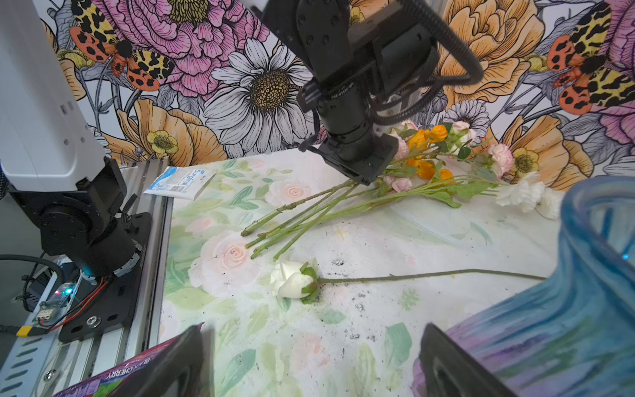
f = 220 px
(1) If the blue vase were knocked straight sideways toward the closer of the photo's left and right edges, which edge would it head for, left or right?
Solution: Right.
(2) To drag the blue vase toward the centre of the photo, which way should it be pulled, right or left?
Solution: Left.
